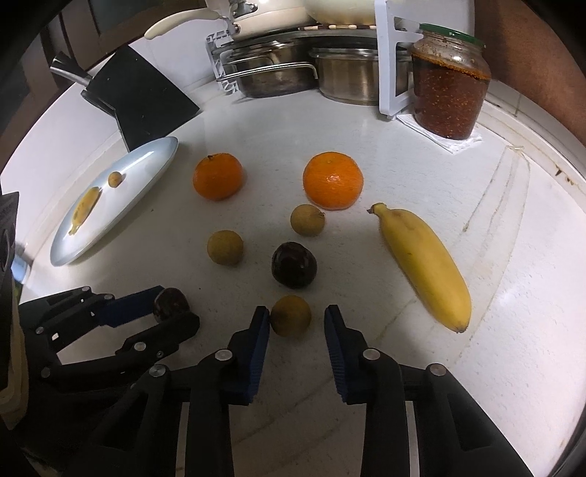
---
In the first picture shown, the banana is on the right.
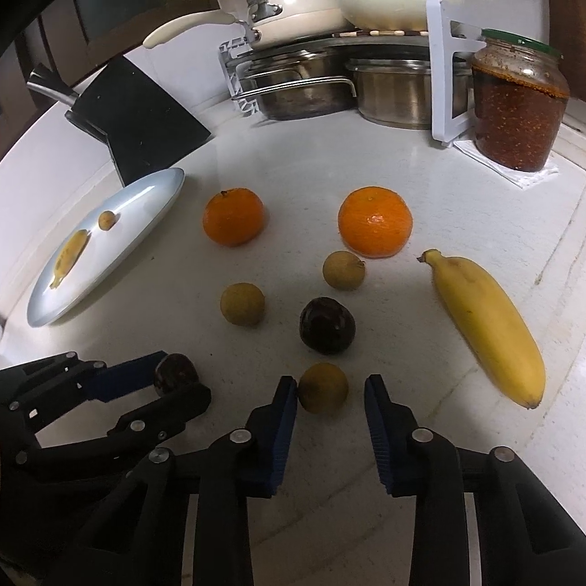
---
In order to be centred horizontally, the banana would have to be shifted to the left.
